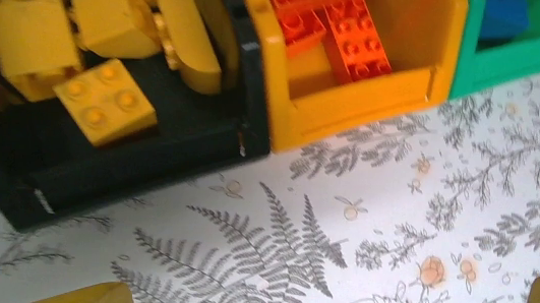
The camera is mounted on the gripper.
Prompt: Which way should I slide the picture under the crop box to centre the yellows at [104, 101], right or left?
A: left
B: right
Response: B: right

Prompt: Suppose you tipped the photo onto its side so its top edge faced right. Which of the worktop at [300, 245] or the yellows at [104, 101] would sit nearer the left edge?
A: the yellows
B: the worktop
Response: B: the worktop

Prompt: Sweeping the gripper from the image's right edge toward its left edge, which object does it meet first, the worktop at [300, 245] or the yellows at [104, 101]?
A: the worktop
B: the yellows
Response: A: the worktop

